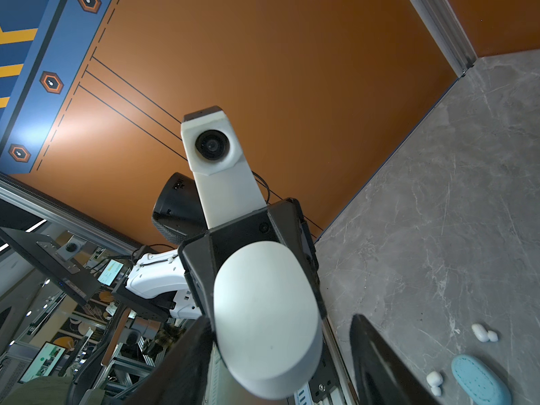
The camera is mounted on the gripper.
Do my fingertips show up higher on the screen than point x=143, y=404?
Yes.
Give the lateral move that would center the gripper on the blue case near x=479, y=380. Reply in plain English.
Something like 24.6 cm to the right.
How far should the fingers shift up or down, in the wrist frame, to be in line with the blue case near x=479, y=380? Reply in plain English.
Shift 22.7 cm down to line up.
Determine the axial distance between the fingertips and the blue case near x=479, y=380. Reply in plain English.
8.9 cm along the approach axis.
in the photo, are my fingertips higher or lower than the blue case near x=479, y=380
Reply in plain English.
The fingertips are higher in the photo.
